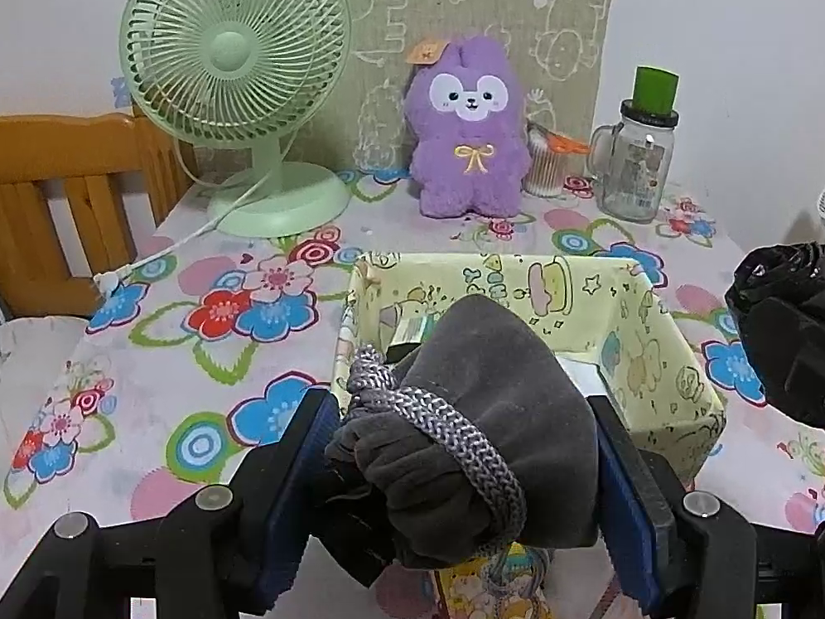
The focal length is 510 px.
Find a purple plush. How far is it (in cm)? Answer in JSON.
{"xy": [463, 102], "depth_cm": 55.1}
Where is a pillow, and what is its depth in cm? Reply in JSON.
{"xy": [31, 349], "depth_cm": 45.9}
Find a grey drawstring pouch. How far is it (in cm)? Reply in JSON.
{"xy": [477, 439], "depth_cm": 8.6}
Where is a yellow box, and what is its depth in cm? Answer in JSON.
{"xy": [596, 311], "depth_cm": 35.6}
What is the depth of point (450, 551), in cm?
8.1
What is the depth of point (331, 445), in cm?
9.2
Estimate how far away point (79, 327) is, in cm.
48.8
